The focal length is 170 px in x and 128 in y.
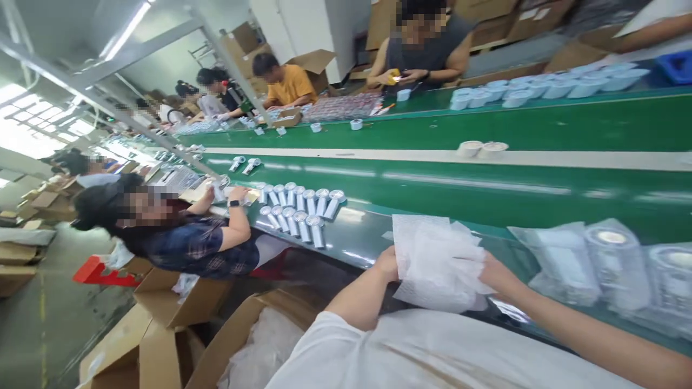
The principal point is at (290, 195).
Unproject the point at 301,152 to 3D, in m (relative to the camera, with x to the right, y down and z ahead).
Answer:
(0.066, -0.352, 1.037)

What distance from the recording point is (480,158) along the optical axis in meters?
0.63

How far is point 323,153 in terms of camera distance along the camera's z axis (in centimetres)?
95.5

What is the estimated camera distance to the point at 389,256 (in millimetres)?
450

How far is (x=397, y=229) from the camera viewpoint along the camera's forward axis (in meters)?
0.47

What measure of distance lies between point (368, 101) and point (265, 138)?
937mm

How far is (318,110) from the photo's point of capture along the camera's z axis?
119.1 centimetres

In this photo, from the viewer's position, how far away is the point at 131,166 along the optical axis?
226.5cm

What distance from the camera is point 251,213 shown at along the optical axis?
915 millimetres

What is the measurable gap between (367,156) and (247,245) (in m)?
0.86

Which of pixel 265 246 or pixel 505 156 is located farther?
pixel 265 246

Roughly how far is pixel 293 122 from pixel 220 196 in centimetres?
88.9

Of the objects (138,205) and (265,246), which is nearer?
(138,205)

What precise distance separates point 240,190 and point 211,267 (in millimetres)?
492

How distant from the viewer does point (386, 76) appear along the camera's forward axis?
3.108 ft

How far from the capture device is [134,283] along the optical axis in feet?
7.37

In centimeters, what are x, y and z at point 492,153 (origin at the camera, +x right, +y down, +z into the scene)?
(70.1, -19.2, 58.8)

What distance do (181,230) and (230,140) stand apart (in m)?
1.64

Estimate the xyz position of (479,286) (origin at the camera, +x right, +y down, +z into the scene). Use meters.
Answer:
(0.358, 0.227, 0.321)

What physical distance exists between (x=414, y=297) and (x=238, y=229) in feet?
2.22
